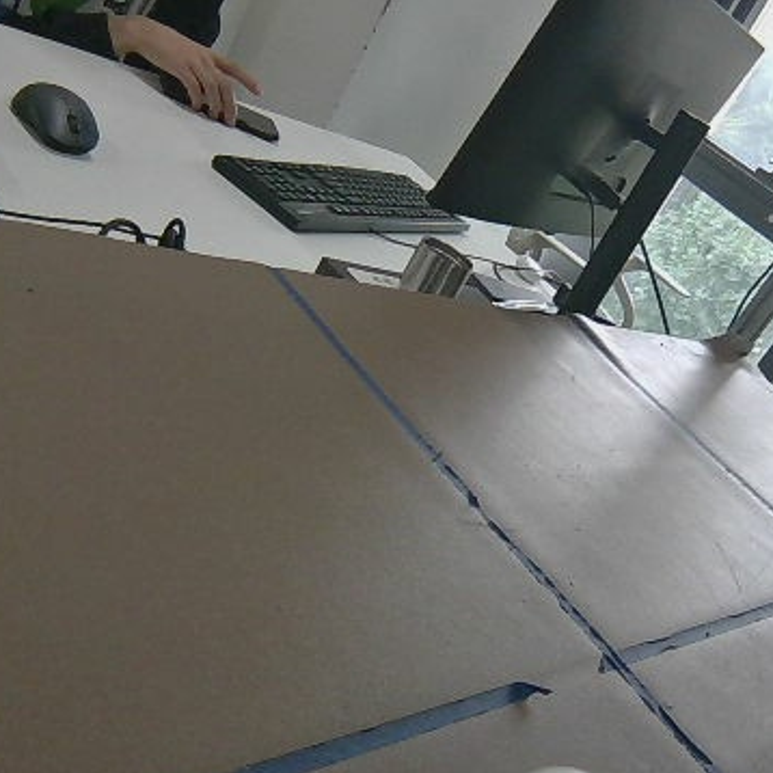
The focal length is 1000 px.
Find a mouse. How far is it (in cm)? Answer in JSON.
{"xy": [52, 113], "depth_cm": 98.7}
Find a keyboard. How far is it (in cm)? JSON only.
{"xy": [312, 197], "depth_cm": 122.4}
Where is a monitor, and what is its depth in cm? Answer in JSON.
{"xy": [581, 145], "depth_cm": 113.1}
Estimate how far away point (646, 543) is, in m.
0.73
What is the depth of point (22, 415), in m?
0.47
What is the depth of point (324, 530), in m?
0.52
